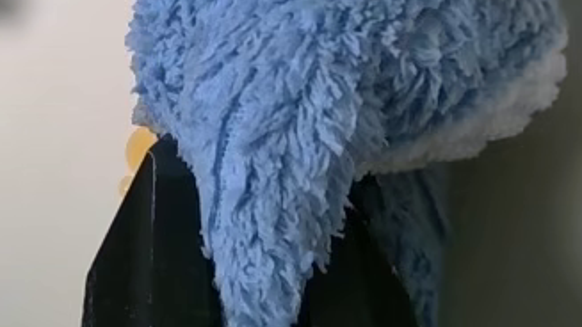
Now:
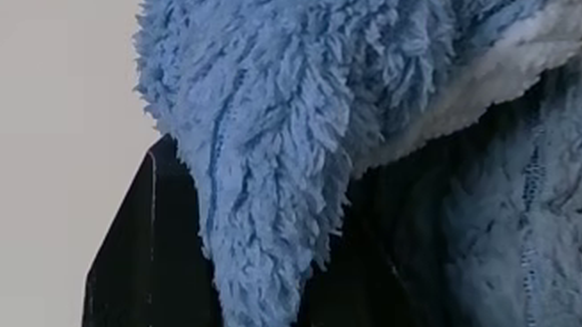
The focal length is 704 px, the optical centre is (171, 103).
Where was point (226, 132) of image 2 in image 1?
moved
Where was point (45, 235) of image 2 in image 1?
out of view
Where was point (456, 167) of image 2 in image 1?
moved
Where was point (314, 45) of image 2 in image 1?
moved
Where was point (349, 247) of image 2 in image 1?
on the gripper
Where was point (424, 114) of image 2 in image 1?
on the gripper
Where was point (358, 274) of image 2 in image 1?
on the gripper
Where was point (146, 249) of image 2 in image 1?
on the gripper
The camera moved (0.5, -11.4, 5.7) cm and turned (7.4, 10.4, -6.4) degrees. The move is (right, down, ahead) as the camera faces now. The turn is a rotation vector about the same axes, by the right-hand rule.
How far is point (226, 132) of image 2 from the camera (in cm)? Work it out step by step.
Same point in image 1: it moved, so can't triangulate
Estimated depth ≈ 8.3 cm
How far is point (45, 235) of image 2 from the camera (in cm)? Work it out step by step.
Same point in image 1: out of view, so can't triangulate
Estimated depth ≈ 17.0 cm
